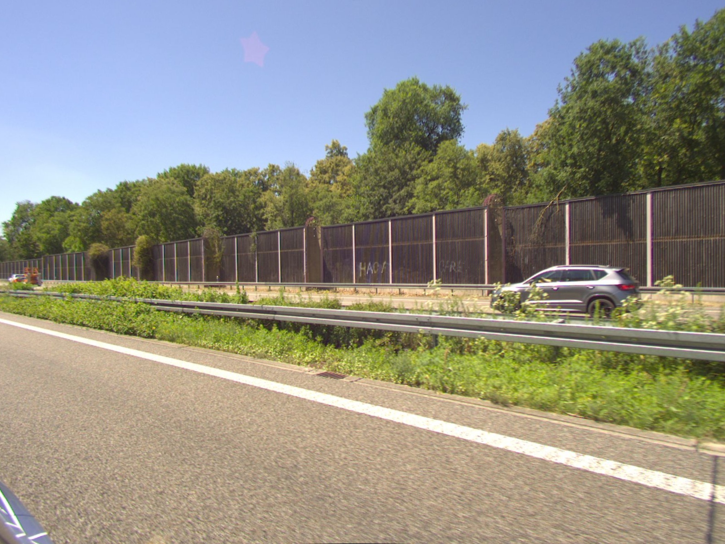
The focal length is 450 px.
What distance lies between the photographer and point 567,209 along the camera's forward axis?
25347 millimetres

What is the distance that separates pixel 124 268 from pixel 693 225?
64.8 metres

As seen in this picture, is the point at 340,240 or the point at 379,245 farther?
the point at 340,240

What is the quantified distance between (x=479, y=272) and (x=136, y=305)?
2005 centimetres

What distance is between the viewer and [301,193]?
52.7 meters

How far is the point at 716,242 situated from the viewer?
67.1 feet

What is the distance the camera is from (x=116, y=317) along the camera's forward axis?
40.6 feet

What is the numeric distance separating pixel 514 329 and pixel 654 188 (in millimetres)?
24077

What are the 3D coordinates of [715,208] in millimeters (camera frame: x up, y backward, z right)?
(2784, -20458, 15894)

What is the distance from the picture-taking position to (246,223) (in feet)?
229

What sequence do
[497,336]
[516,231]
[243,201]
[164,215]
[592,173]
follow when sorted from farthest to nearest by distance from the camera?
[243,201] → [164,215] → [516,231] → [592,173] → [497,336]

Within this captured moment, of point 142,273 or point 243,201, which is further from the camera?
point 243,201

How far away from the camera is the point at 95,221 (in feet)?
234

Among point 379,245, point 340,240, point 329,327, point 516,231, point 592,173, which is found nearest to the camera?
point 329,327

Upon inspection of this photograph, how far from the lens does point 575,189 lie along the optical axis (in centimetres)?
2678

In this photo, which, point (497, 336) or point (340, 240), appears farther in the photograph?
point (340, 240)

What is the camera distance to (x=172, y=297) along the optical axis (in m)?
13.0

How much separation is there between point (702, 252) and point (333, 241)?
2461 centimetres

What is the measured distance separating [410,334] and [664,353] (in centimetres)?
383

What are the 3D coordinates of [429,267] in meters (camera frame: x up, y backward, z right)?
(0.31, -30.47, 4.53)

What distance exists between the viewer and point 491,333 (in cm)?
664

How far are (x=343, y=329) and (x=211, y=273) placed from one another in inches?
1714

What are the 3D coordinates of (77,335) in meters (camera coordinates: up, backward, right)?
(-1.58, -11.53, -7.30)
